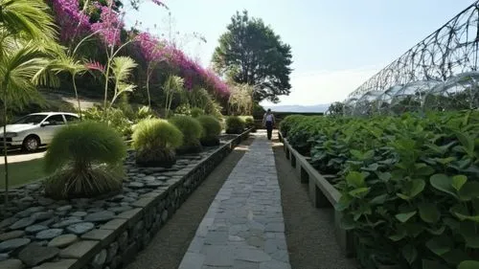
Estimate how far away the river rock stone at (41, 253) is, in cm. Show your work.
Opposite edges: (22, 262), (58, 248)
Physical span ≈ 26.5 cm
Apparent span = √((58 - 22)² + (262 - 248)²) = 39 px
Focal length ≈ 380 px
Distance = focal length × physical span / apparent span = 380 × 26.5 / 39 = 258.2 cm
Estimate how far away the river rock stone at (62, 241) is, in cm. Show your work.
Opposite edges: (48, 245), (77, 235)
Physical span ≈ 23.5 cm
Apparent span = √((77 - 48)² + (245 - 235)²) = 31 px
Distance = focal length × physical span / apparent span = 380 × 23.5 / 31 = 288.1 cm
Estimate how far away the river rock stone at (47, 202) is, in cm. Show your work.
Opposite edges: (37, 201), (54, 201)
Physical span ≈ 18.5 cm
Apparent span = 54 - 37 = 17 px
Distance = focal length × physical span / apparent span = 380 × 18.5 / 17 = 413.5 cm
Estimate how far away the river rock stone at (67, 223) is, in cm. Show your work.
Opposite edges: (53, 227), (79, 219)
Physical span ≈ 24.5 cm
Apparent span = √((79 - 53)² + (227 - 219)²) = 27 px
Distance = focal length × physical span / apparent span = 380 × 24.5 / 27 = 344.8 cm
